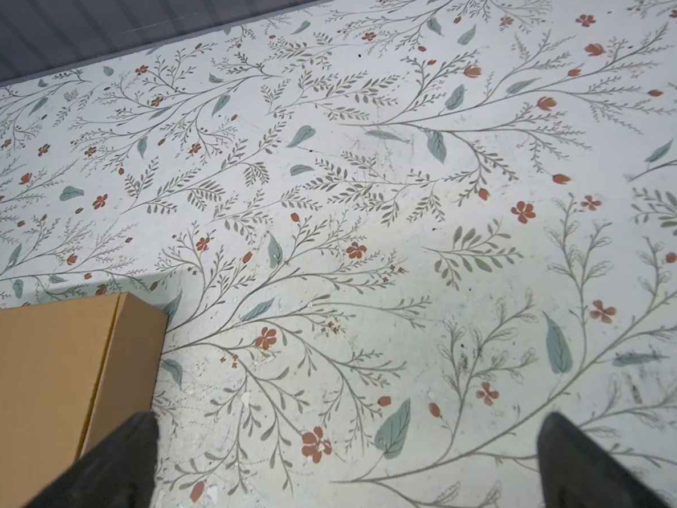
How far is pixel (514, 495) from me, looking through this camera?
21.8 cm
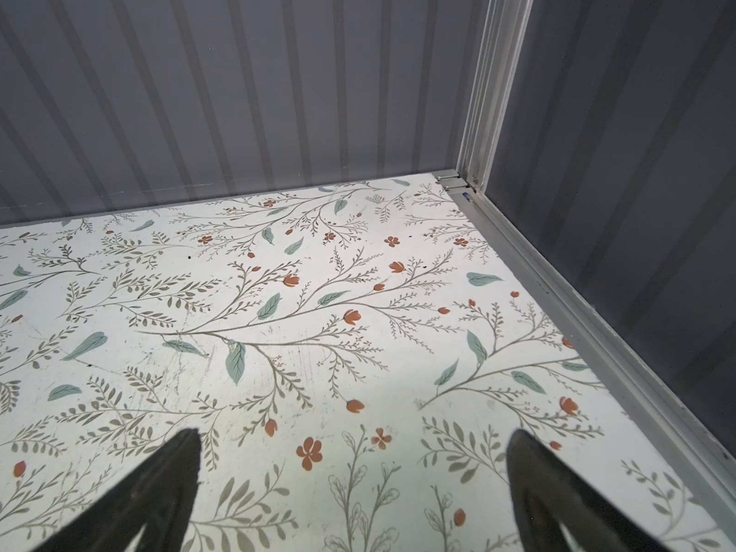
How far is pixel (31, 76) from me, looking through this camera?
31.7 cm
